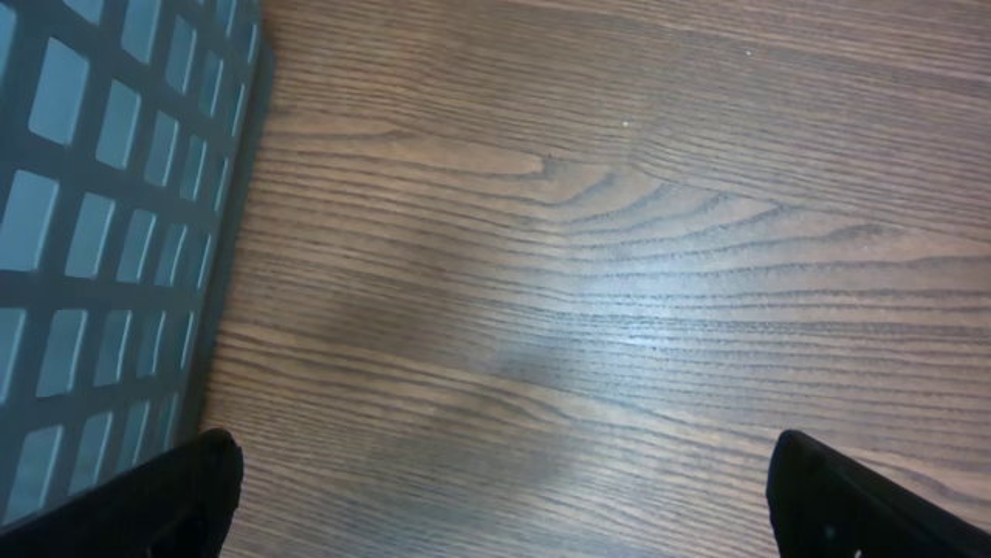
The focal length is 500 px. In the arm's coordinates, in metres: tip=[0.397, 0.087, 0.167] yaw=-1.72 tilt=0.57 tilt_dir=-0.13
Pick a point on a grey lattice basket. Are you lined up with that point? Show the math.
Grey lattice basket: pixel (135, 78)
Spot straight below the gripper: (500, 382)
Offset right in the picture ≈ -0.120 m
Offset up in the picture ≈ 0.105 m
Picture right, in the arm's axes = (cos(yaw), sin(yaw)) = (cos(-1.72), sin(-1.72)) = (-0.149, -0.989)
Picture up, in the arm's axes = (-sin(yaw), cos(yaw)) = (0.989, -0.149)
Move = offset right * picture right + offset up * picture up = -0.120 * (-0.149, -0.989) + 0.105 * (0.989, -0.149) = (0.122, 0.103) m
Goal = tip + move = (0.397, 0.087) + (0.122, 0.103) = (0.519, 0.190) m
Distance to move = sqrt(0.122^2 + 0.103^2) = 0.160 m
Lined up (within 0.02 m)? 0.160 >= 0.02, so no
